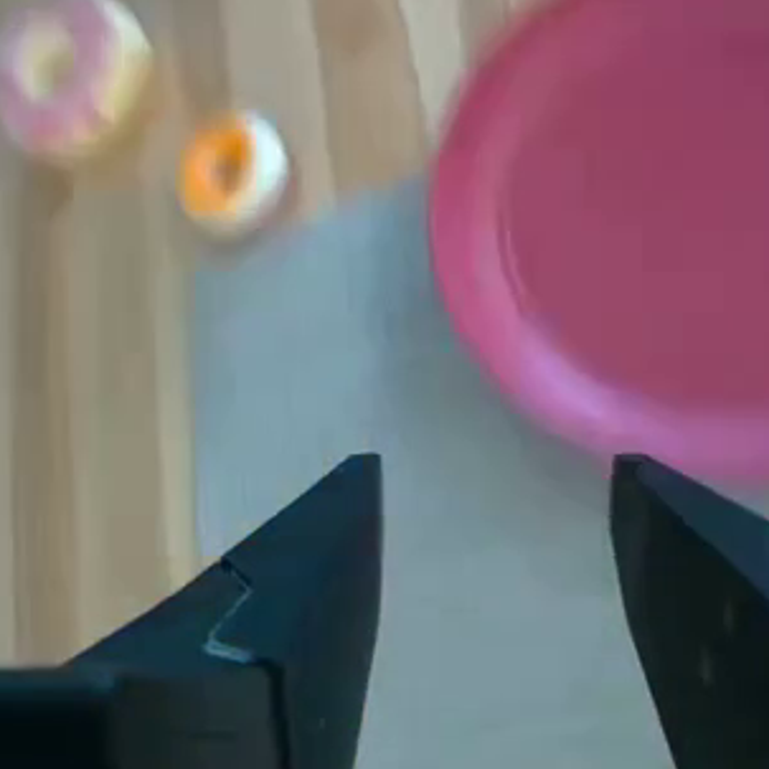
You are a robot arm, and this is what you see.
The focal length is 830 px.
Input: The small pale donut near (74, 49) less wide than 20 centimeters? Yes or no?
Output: yes
